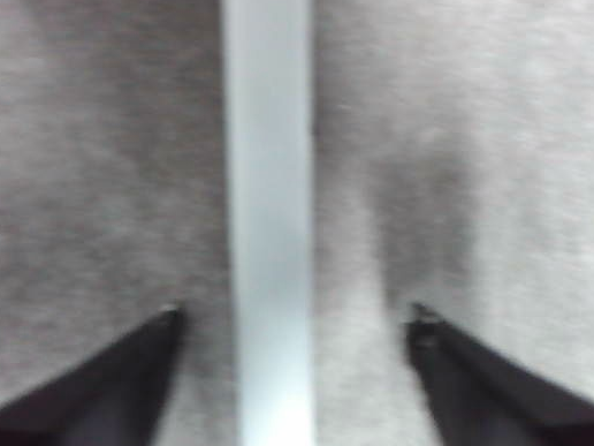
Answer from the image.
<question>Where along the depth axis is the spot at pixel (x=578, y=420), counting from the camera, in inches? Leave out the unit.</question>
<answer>3.1</answer>
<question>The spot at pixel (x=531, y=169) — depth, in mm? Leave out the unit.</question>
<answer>157</answer>
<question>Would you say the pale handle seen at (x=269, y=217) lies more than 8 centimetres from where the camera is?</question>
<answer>Yes.</answer>
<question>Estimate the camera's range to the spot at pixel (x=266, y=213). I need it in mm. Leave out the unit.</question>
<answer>124</answer>
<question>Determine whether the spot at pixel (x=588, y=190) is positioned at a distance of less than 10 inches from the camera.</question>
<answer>Yes.</answer>
